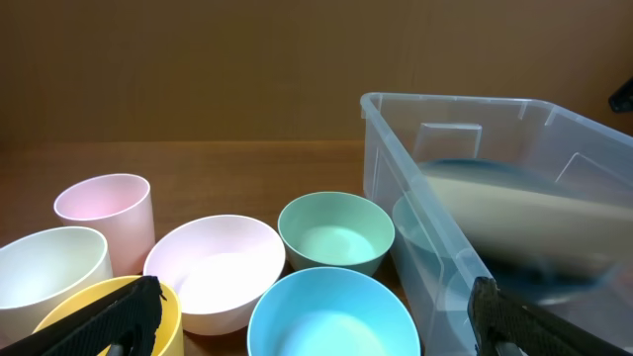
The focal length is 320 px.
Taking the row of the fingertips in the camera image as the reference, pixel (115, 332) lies below it.
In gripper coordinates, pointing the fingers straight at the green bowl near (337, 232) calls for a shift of 2 centimeters right and 15 centimeters down.
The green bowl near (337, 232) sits 29 centimeters from the gripper's fingertips.
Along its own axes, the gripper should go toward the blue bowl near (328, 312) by 1 centimeter to the right and 15 centimeters down.
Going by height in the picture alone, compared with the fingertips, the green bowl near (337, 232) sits higher.
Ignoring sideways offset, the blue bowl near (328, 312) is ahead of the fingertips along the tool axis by 13 centimeters.
